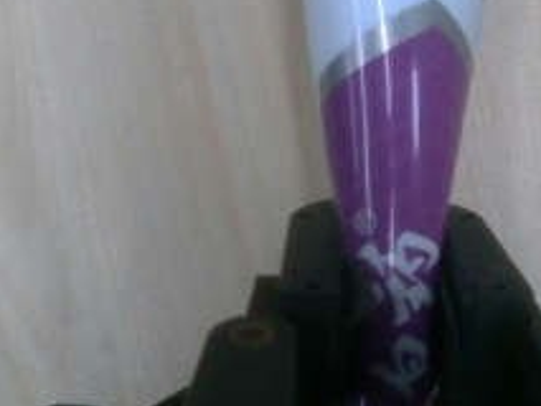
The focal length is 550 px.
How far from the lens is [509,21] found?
100 mm

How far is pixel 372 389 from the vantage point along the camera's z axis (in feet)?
0.258

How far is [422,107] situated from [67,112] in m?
0.072

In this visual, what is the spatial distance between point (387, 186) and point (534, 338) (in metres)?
0.027

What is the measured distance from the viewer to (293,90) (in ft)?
0.350

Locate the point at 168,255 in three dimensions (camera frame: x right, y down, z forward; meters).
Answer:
(-0.020, 0.011, 0.116)

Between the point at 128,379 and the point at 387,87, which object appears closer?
the point at 387,87

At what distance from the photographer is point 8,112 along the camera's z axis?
0.374 ft

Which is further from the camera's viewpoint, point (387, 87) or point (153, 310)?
point (153, 310)

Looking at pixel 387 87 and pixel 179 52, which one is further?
pixel 179 52

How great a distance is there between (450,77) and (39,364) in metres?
0.103

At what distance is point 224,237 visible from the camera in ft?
0.373

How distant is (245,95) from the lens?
0.354ft

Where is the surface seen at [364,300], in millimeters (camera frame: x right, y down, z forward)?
(14, 14, 79)

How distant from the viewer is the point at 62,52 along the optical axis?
0.363ft

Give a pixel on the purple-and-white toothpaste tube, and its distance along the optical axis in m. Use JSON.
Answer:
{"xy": [400, 95], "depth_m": 0.073}

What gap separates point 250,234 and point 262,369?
51mm

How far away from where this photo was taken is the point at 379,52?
0.239ft
